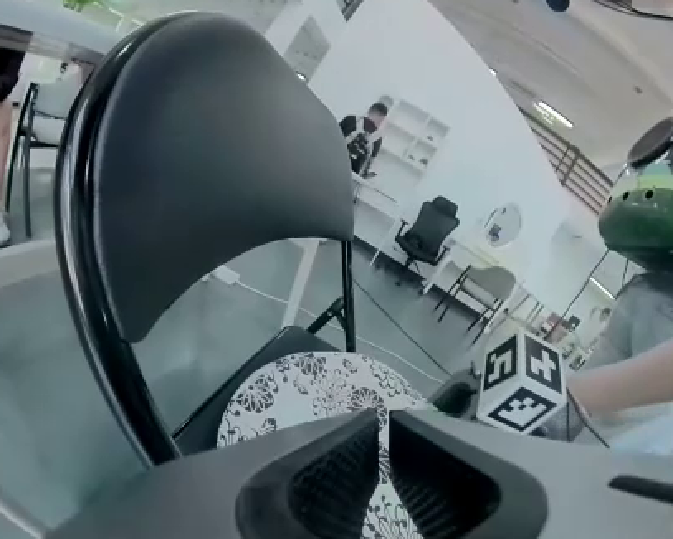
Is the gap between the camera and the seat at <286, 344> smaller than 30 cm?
no
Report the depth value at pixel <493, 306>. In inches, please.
79 in
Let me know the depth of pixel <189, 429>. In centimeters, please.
25 cm
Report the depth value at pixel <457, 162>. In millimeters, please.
2589 mm
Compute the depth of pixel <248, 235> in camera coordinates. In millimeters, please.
205 mm
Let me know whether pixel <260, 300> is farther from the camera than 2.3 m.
no
